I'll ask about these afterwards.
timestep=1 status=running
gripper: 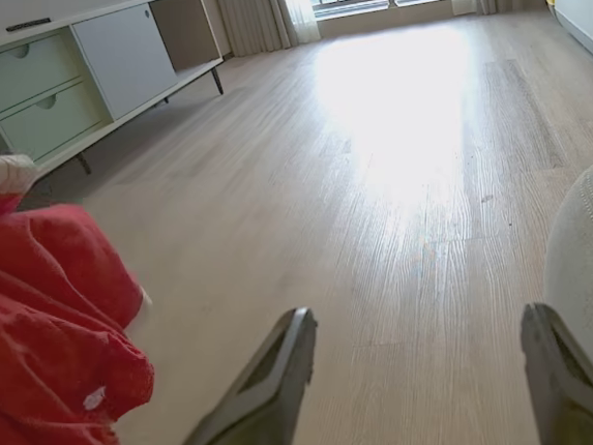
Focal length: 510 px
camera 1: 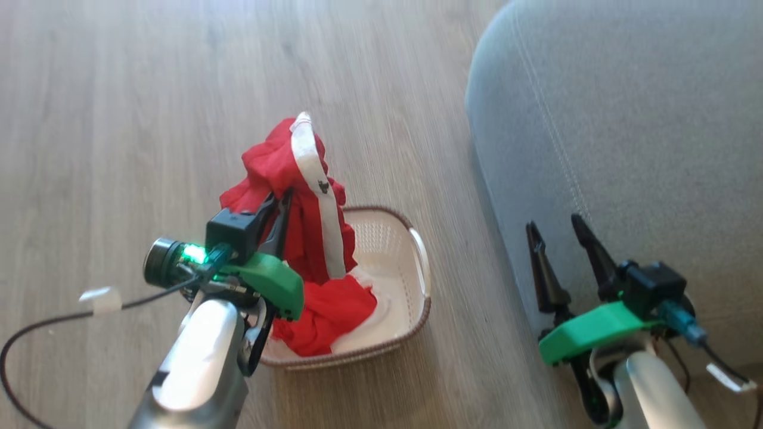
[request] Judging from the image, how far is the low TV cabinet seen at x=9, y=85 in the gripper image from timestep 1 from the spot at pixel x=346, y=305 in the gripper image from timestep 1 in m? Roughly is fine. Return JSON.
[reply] {"value_m": 1.2}
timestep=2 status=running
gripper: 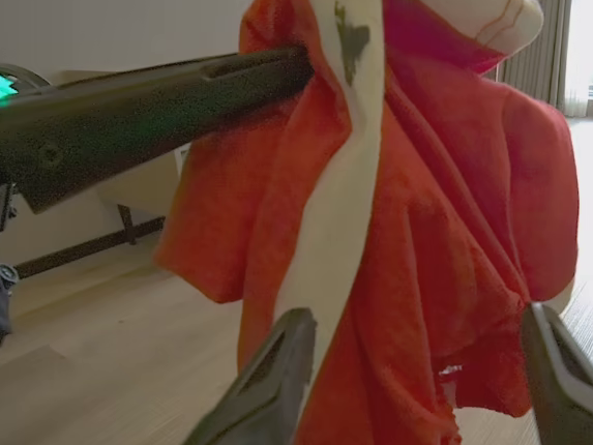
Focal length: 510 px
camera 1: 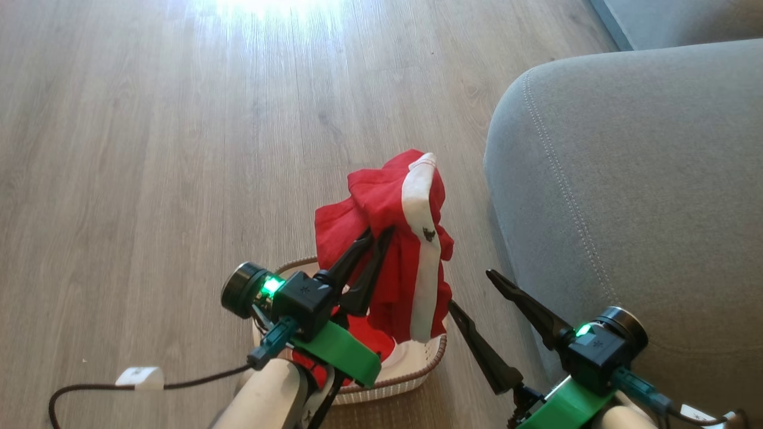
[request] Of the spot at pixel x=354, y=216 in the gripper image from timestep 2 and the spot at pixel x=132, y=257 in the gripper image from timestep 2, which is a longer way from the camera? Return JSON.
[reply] {"value": "spot at pixel x=132, y=257 in the gripper image from timestep 2"}
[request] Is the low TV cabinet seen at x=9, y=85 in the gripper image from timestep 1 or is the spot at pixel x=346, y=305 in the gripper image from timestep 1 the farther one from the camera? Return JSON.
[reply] {"value": "low TV cabinet seen at x=9, y=85 in the gripper image from timestep 1"}
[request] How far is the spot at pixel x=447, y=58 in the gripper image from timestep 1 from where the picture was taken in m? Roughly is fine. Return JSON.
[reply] {"value_m": 2.3}
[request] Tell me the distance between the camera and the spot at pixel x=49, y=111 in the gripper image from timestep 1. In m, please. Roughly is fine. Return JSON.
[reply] {"value_m": 1.7}
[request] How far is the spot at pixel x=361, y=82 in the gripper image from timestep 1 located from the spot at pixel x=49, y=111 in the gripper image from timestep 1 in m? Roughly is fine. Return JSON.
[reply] {"value_m": 1.2}
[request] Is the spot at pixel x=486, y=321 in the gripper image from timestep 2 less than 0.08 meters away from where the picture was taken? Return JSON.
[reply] {"value": false}
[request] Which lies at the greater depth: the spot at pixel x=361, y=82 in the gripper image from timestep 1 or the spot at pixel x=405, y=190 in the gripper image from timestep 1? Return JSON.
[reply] {"value": "spot at pixel x=361, y=82 in the gripper image from timestep 1"}
